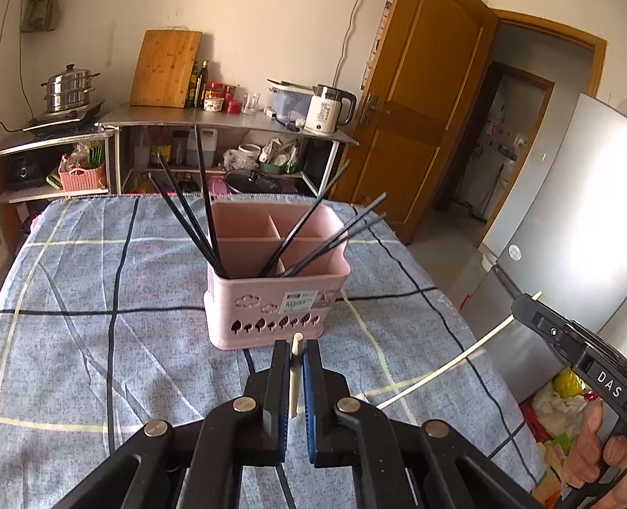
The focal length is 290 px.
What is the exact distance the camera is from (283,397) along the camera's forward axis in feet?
0.267

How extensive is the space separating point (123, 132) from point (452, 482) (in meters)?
1.398

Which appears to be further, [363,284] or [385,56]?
[385,56]

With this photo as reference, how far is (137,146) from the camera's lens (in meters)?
1.206

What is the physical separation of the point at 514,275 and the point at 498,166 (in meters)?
3.234

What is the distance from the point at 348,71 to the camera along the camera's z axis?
149.8 centimetres

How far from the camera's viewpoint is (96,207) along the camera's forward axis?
0.433 meters

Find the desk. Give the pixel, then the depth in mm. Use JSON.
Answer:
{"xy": [83, 284], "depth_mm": 300}

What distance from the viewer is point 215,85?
49.38 inches

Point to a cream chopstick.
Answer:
(295, 379)

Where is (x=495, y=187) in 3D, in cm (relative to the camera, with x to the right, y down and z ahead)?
(258.1, -98.8, 339.6)

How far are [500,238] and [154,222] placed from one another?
2929 millimetres

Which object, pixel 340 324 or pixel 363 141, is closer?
pixel 340 324

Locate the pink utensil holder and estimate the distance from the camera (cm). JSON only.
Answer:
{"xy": [269, 316], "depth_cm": 30.7}

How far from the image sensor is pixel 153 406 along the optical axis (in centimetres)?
22.2

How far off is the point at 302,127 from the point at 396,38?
713 mm

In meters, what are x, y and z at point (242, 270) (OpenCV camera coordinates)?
(-0.075, 0.016, 0.296)

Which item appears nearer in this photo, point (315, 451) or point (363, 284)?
point (315, 451)

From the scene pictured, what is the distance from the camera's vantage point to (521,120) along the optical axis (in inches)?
102.85

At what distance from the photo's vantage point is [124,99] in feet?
3.687
